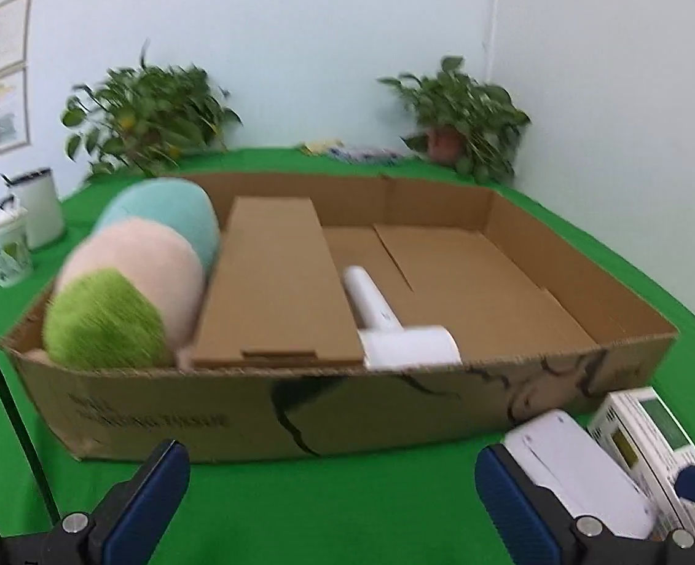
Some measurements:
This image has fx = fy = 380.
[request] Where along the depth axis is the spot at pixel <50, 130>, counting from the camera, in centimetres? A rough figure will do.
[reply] 104 cm.
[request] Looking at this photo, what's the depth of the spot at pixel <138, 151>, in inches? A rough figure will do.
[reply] 34 in.
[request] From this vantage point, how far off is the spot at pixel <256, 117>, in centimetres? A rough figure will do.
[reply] 122 cm.
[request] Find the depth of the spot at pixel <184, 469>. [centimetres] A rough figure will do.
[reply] 10 cm.
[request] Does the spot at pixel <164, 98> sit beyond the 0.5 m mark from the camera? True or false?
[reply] True.
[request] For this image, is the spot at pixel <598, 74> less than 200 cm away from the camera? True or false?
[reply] True.
